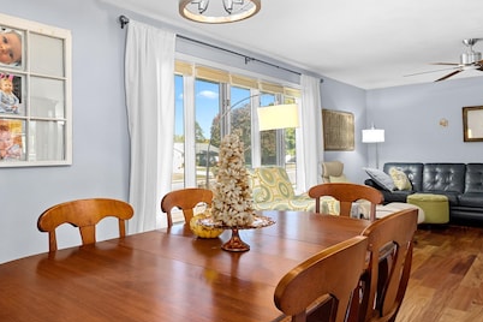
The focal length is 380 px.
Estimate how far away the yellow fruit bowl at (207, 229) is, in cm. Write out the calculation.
Endpoints: (192, 217), (219, 236)
Physical size ≈ 15.1 cm
Size in pixels = √((219 − 192)² + (236 − 217)²) = 33 px
Distance from the camera = focal length × physical size ÷ size in pixels = 380 × 15.1 ÷ 33 = 173.9 cm
